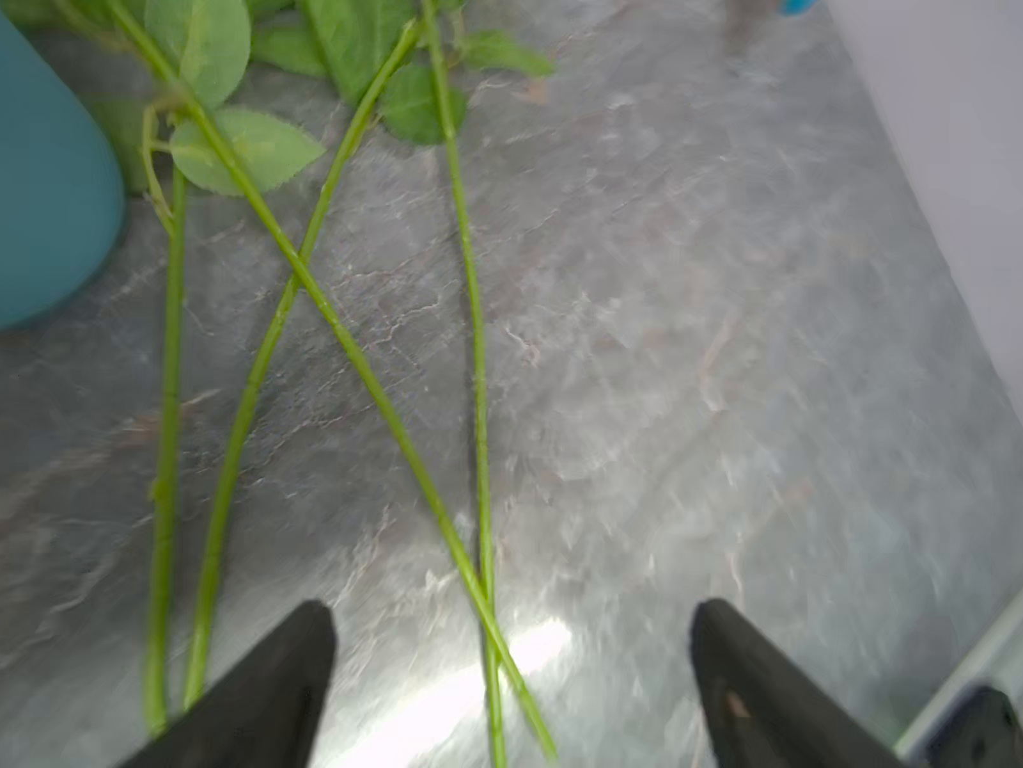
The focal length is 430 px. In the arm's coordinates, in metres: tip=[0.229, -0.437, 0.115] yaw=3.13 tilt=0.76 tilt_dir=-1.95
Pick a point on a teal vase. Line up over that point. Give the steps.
Teal vase: at (3, 174)
Spot straight below the gripper: (433, 556)
Offset right in the image ~ -0.130 m
Offset up in the image ~ 0.105 m
Image right, in the arm's axes = (cos(yaw), sin(yaw)) = (cos(3.13), sin(3.13)) = (-1.000, 0.012)
Image up, in the arm's axes = (-sin(yaw), cos(yaw)) = (-0.012, -1.000)
Move = offset right * image right + offset up * image up = -0.130 * (-1.000, 0.012) + 0.105 * (-0.012, -1.000) = (0.129, -0.107) m
New position = tip + move = (0.229, -0.437) + (0.129, -0.107) = (0.358, -0.544) m
Length of the move = sqrt(0.129**2 + (-0.107)**2) = 0.168 m
Lined up already (within 0.02 m)? 0.168 >= 0.02, so no
